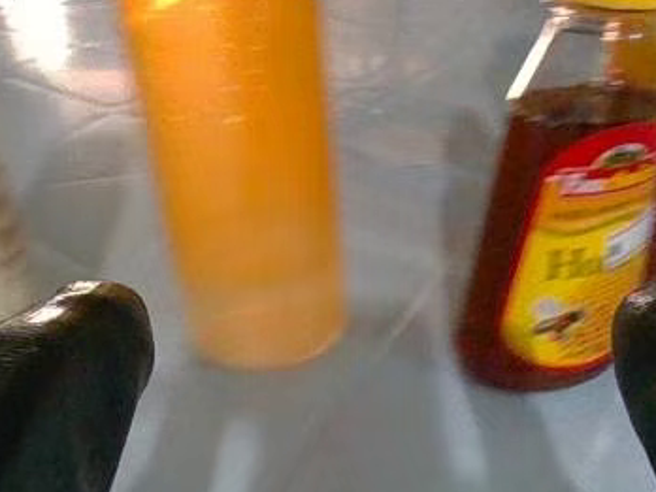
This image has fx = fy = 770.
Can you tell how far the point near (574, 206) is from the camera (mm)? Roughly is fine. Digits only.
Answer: 188
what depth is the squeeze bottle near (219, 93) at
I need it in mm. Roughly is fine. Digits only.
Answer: 190
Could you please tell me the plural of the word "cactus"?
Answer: Cacti or cactuses
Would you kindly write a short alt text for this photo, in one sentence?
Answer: Two dark gripper fingertips in front of an orange container and a labelled bottle on a grey surface.
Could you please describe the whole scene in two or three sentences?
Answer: An orange cylindrical container and a clear bottle of dark reddish-brown liquid with a red and yellow label stand on a shiny grey surface. Two dark gripper fingertips reach in from the lower left and the right edge. The picture is somewhat blurry, with light reflecting off the surface.
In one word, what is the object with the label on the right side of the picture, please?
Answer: Bottle
